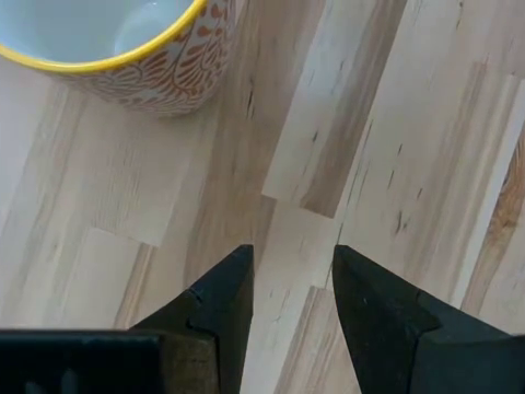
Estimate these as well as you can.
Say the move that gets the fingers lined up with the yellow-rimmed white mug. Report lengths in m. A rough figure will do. left: 0.04 meters, then up: 0.06 meters
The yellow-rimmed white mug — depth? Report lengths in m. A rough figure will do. around 0.10 meters
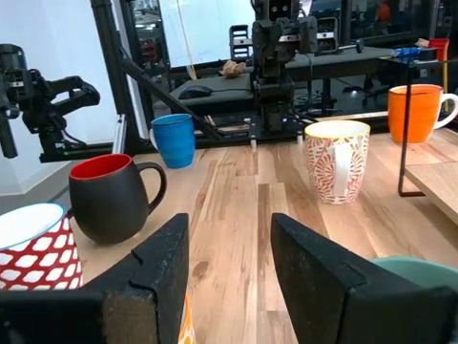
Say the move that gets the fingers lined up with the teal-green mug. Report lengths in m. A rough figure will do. right: 0.13 meters, then down: 0.07 meters
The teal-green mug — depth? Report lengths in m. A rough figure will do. around 0.19 meters
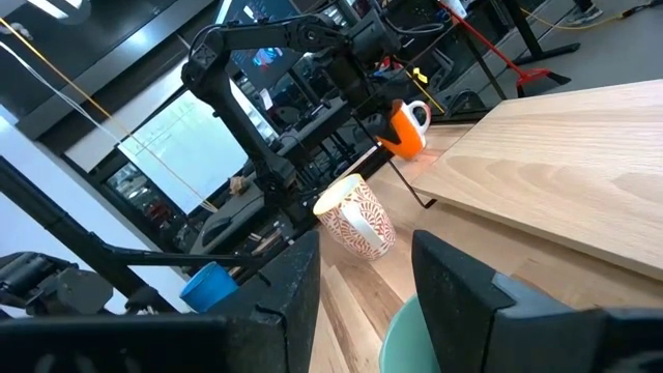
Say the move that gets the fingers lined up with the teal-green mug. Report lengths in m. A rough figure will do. right: 0.03 meters, then down: 0.10 meters
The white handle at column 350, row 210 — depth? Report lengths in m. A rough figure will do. around 0.44 meters
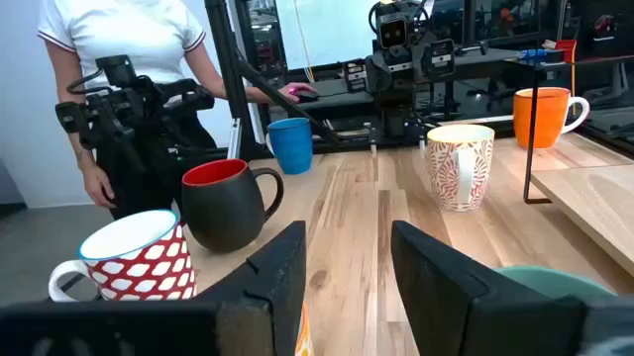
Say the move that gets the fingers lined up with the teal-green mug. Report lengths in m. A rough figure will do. right: 0.13 meters, then down: 0.07 meters
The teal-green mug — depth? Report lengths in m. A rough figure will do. around 0.19 meters
